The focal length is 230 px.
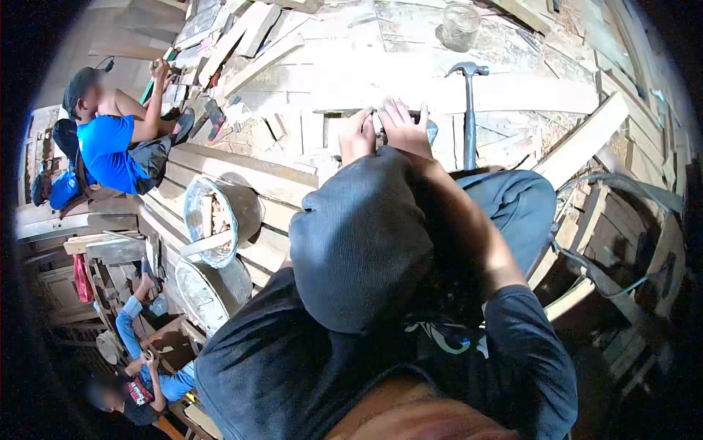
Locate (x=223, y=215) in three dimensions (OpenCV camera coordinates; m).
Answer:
(-0.384, -0.003, 0.553)

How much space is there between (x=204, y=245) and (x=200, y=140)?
0.635 m

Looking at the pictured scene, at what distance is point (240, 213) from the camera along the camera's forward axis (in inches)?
20.72

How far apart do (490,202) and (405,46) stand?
519mm

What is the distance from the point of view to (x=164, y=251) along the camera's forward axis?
1.266 meters

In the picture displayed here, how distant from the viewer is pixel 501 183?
1.187ft

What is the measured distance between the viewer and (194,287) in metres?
0.673

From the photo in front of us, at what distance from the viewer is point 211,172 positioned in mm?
674

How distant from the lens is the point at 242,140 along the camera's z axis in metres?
0.755

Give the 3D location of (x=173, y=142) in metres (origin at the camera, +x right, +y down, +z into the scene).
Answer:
(-0.882, -0.349, 0.744)

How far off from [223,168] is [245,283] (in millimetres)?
406

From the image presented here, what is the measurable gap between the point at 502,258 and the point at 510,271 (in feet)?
0.085

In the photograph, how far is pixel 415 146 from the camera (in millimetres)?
392

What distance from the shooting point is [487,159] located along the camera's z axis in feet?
1.723

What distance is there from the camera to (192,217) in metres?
0.555

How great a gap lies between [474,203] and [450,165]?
10.62 inches

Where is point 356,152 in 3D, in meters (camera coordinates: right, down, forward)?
(-0.006, -0.122, 0.418)

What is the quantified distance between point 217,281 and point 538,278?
1290 millimetres
